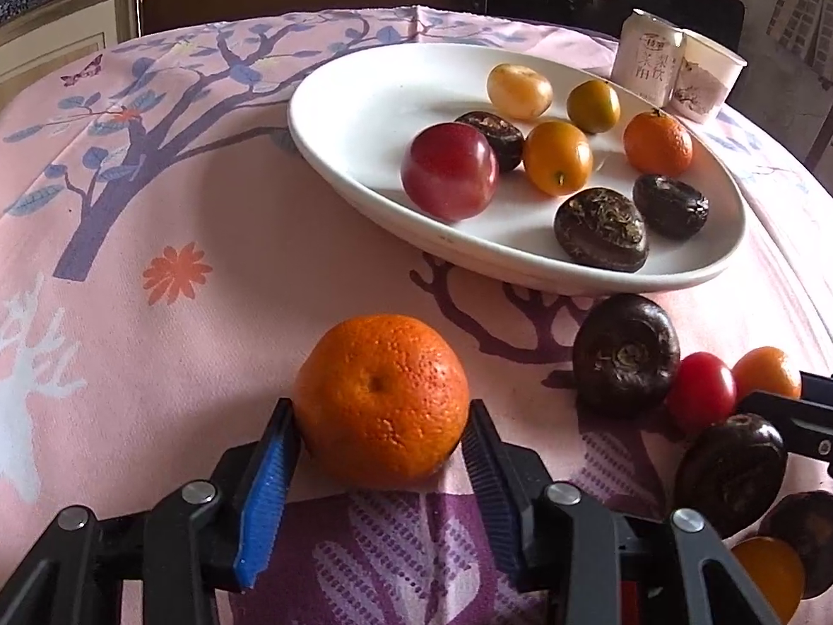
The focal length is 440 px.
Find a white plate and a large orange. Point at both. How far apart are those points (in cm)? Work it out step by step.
White plate: at (356, 114), depth ≈ 23.6 cm
Large orange: at (379, 395), depth ≈ 9.9 cm
Gap across the image ≈ 13.2 cm
Depth gap = 23.6 − 9.9 = 13.7 cm
Total distance = √(gap across the image² + depth gap²) = √(13.2² + 13.7²) = 19.0 cm
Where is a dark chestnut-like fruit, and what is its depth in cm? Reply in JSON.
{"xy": [627, 347], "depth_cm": 12.7}
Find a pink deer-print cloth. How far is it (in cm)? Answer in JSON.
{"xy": [101, 309], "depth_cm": 15.6}
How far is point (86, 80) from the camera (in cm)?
34.4
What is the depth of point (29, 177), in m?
0.219
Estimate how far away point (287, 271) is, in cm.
17.1
